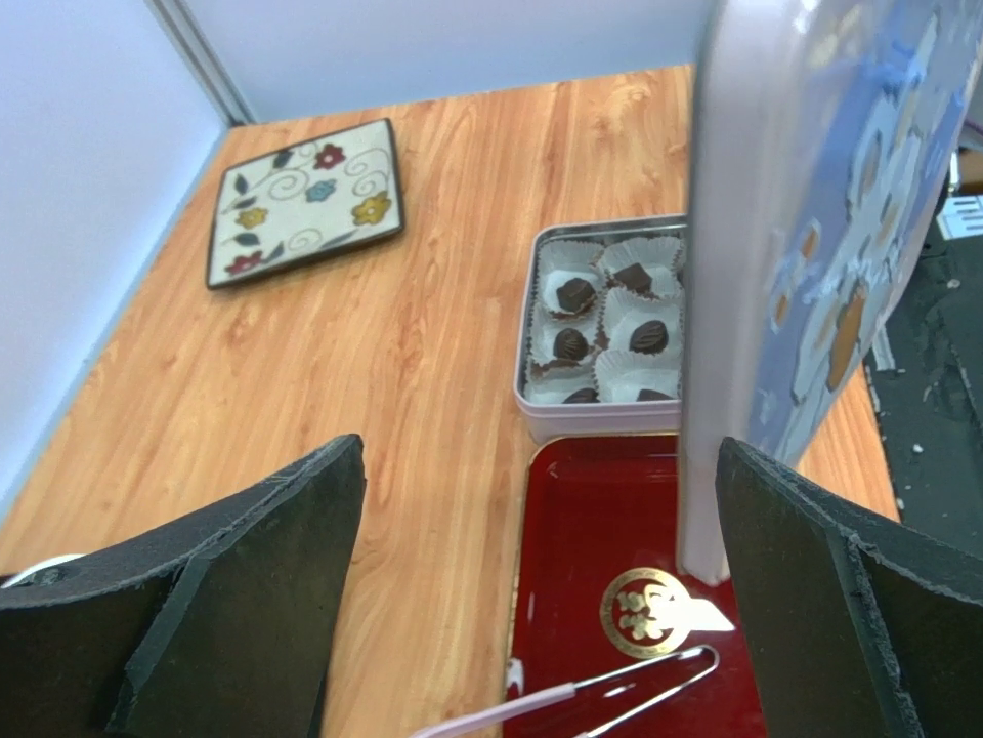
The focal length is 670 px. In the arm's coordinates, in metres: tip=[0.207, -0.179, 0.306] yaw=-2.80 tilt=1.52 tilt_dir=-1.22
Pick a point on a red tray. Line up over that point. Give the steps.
Red tray: at (599, 567)
Where the gripper would land: (656, 712)
Error right in the picture ≈ -0.029 m
Error up in the picture ≈ 0.089 m
Picture right, in the arm's axes = (cos(yaw), sin(yaw)) = (cos(-2.80), sin(-2.80)) = (-0.942, -0.335)
Picture up, in the arm's axes = (-sin(yaw), cos(yaw)) = (0.335, -0.942)
Move = error right × picture right + error up × picture up = -0.029 × (-0.942, -0.335) + 0.089 × (0.335, -0.942) = (0.057, -0.074) m
Goal = tip + move = (0.207, -0.179) + (0.057, -0.074) = (0.264, -0.253) m
Length of the move = √(0.057² + (-0.074)²) = 0.093 m
Lined up already (within 0.02 m)? 0.093 ≥ 0.02, so no
